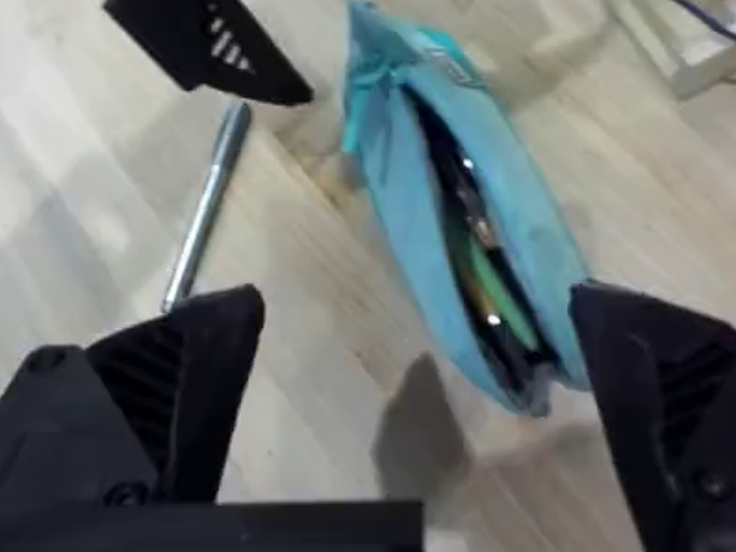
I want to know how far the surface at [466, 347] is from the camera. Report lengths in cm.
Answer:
Approximately 29.4 centimeters.
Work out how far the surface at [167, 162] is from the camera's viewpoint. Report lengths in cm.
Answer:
Roughly 45.2 centimeters from the viewpoint.
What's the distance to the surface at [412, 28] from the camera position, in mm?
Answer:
That's 352 millimeters.
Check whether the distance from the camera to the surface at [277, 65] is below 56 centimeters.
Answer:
yes
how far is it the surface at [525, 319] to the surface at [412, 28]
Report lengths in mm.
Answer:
Estimated: 163 millimeters.
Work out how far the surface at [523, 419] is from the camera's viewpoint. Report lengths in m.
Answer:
Around 0.360 meters.
